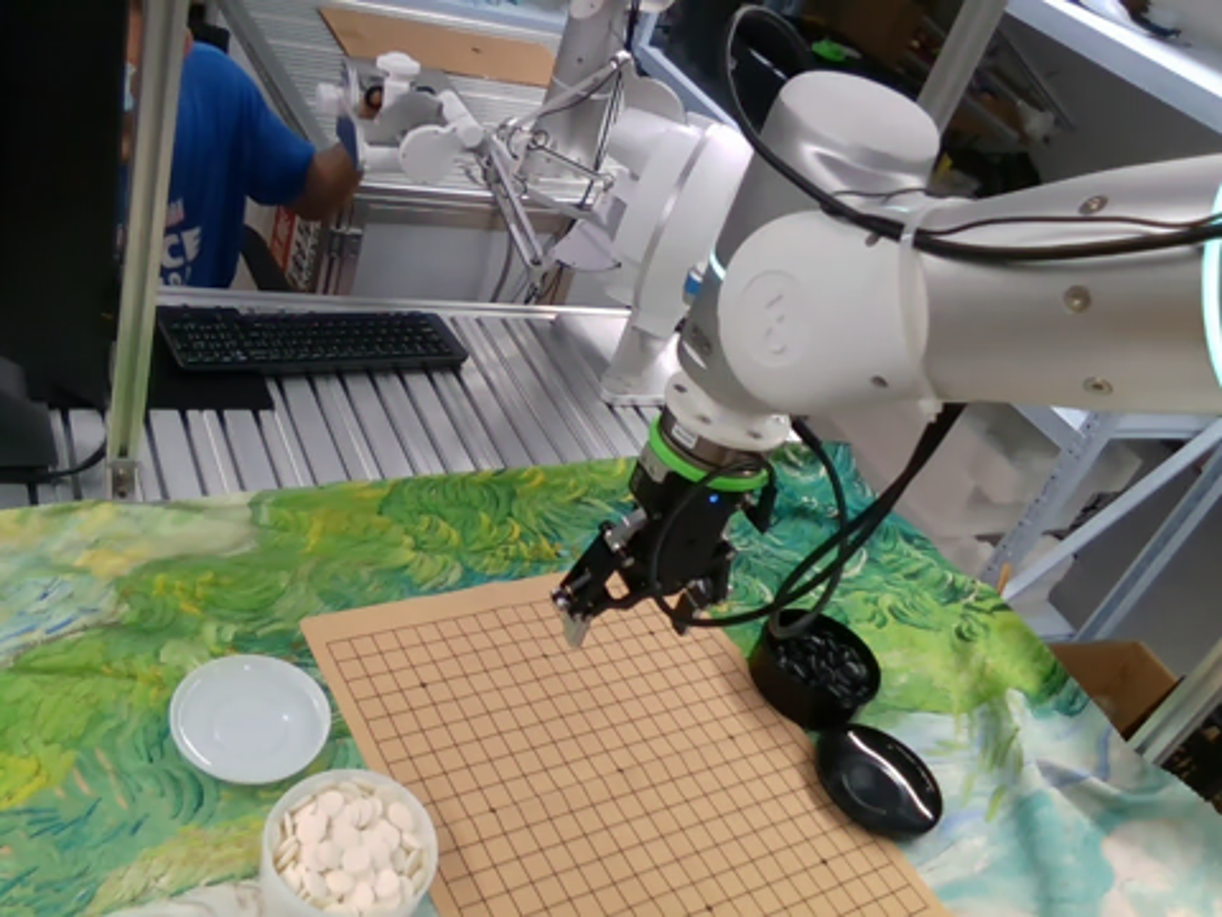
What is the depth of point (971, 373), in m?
0.490
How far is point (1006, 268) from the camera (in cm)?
46.4
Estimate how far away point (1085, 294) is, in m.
0.438
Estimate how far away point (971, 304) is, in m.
0.476
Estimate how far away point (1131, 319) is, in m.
0.427
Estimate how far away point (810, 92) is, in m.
0.645
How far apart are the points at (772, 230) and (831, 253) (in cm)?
3.7
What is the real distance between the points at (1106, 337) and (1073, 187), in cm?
6.8
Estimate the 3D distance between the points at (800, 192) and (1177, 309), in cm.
27.1
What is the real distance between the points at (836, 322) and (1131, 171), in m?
0.132
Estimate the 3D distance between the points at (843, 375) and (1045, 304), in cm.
10.2
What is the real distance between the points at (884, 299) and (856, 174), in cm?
13.8
